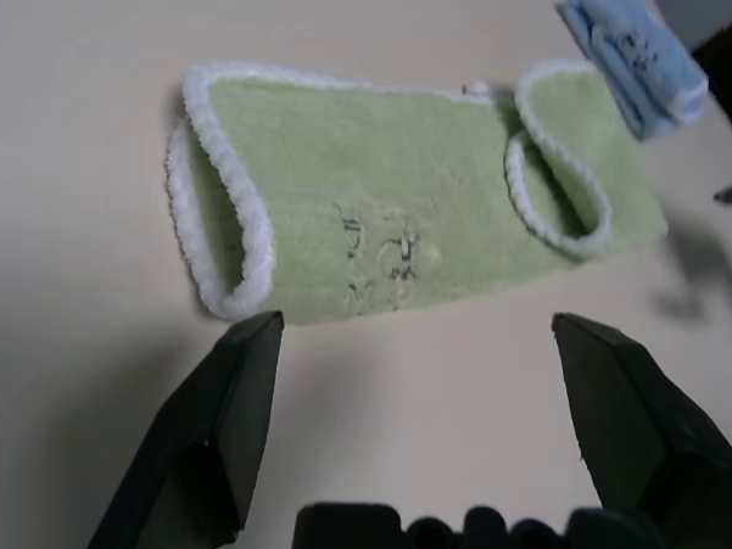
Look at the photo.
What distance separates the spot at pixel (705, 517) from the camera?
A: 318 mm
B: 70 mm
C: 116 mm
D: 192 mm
B: 70 mm
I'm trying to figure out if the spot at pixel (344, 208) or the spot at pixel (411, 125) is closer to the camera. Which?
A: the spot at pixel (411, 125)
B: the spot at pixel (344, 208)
B: the spot at pixel (344, 208)
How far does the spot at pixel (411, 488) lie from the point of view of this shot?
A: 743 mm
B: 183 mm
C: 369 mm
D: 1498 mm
B: 183 mm
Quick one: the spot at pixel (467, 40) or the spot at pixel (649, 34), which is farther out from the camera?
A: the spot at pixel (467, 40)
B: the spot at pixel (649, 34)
B: the spot at pixel (649, 34)
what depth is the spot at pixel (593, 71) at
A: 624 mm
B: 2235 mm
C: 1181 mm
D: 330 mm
D: 330 mm
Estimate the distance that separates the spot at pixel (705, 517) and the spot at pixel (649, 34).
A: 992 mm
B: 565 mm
B: 565 mm
